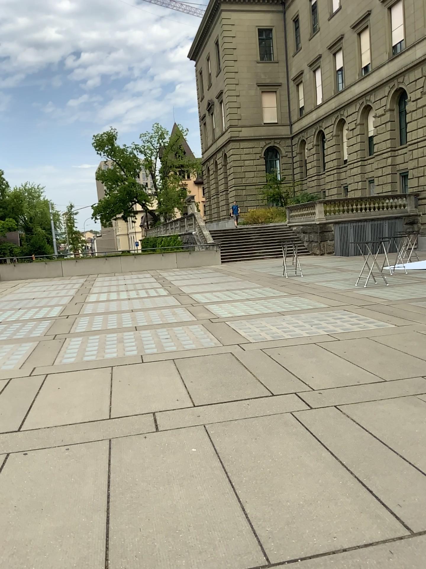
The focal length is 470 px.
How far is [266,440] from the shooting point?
3453mm

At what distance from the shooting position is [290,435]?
3.50 metres

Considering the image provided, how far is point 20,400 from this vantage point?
4559mm

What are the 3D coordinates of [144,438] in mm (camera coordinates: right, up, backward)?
(-532, -1182, -3607)

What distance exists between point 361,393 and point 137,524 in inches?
98.0

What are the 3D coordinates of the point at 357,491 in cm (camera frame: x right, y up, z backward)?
(82, -120, -271)

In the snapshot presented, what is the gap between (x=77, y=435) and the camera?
147 inches

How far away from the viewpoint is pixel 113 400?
175 inches

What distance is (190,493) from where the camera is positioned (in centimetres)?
280

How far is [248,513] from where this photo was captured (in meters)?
2.57

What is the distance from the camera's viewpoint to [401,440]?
10.9 feet

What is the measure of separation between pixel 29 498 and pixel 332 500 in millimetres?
1801

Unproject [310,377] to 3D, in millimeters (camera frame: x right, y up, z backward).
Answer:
(977, -958, -4770)

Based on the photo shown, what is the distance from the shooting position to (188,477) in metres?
2.97
